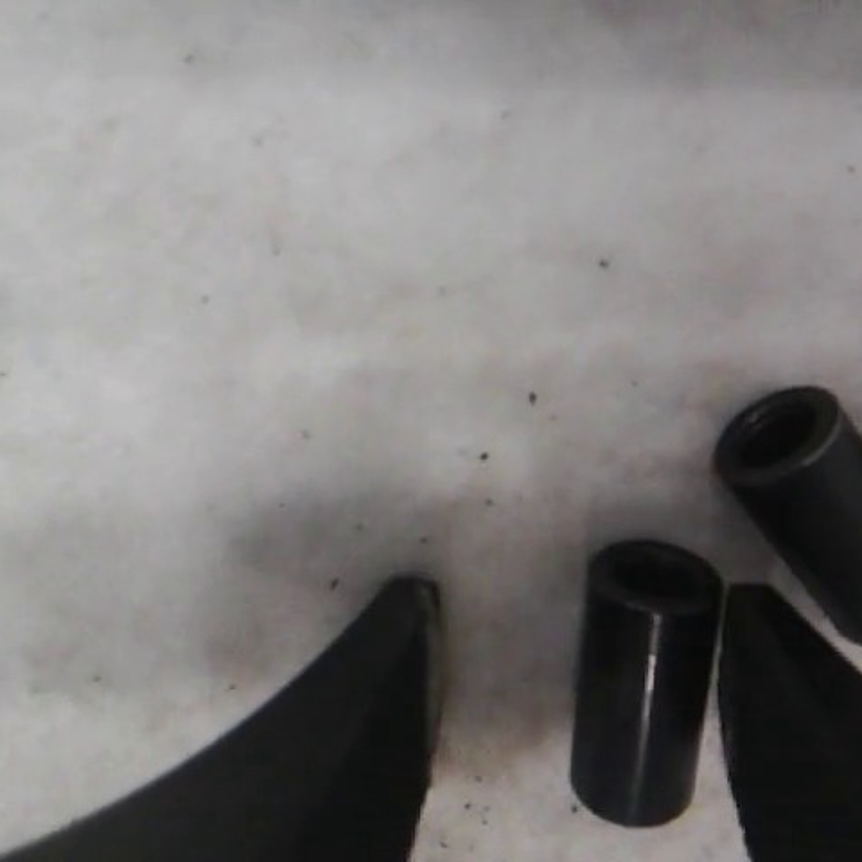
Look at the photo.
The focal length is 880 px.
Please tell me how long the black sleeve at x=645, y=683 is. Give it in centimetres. 3.5 centimeters
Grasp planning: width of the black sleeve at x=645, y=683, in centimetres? 1.6 centimeters
